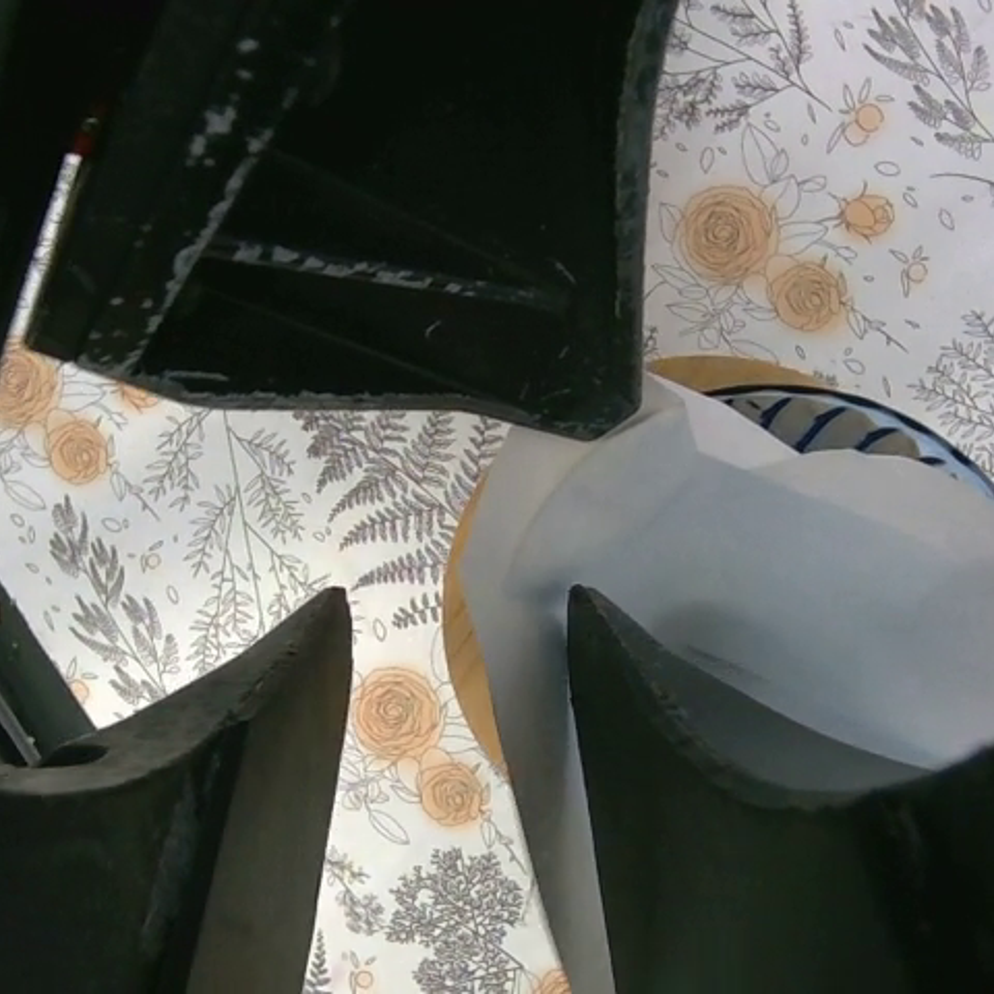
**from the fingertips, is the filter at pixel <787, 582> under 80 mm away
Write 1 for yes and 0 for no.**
1

